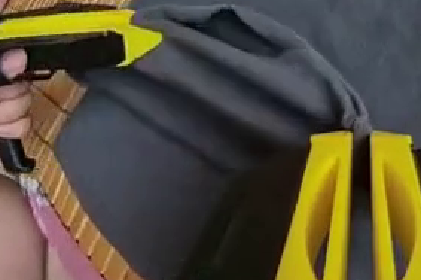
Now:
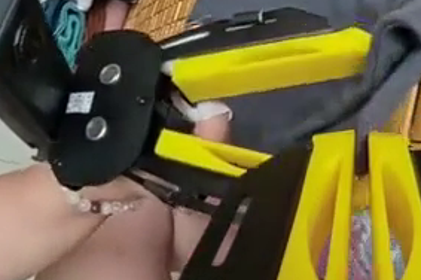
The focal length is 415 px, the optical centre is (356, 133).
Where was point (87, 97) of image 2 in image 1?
moved
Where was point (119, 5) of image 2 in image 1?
out of view
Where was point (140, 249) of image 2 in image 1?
out of view
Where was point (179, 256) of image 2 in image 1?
out of view
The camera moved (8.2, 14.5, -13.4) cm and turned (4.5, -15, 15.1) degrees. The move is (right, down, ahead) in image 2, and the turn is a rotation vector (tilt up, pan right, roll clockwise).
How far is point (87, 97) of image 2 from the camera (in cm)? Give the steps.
In image 1: it moved, so can't triangulate
Depth by eye: about 17.9 cm
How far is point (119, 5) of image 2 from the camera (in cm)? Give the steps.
In image 1: out of view, so can't triangulate
Depth by eye: about 95.7 cm
